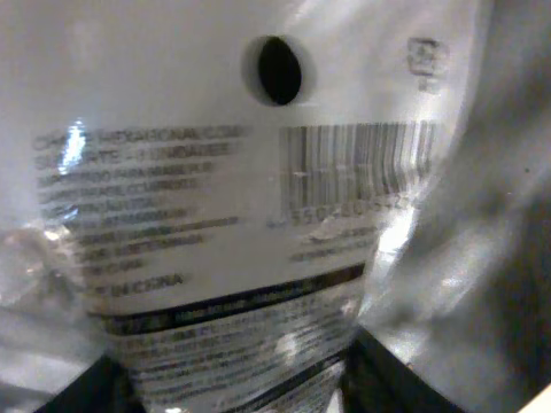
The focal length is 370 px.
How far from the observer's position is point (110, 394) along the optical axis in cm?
6.3

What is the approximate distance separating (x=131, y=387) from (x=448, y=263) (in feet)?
0.25

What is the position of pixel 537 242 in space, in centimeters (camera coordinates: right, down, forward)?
(6.0, 0.8, 8.9)

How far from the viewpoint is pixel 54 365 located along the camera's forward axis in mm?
93

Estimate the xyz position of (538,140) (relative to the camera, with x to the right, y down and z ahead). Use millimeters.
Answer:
(54, -14, 80)

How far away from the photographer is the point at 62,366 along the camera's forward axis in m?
0.09

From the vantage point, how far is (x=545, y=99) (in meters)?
0.07

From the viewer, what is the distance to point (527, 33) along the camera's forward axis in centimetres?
7.1

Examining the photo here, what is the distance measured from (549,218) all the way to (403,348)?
4.7cm

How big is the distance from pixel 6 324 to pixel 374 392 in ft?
0.28

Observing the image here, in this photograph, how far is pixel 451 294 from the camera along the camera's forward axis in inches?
3.73

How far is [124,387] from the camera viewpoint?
2.72 inches

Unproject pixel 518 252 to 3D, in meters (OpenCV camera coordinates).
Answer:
(0.057, 0.011, 0.091)

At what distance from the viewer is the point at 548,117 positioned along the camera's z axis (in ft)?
0.25

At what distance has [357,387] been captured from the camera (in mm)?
79

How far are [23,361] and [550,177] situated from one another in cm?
13.4
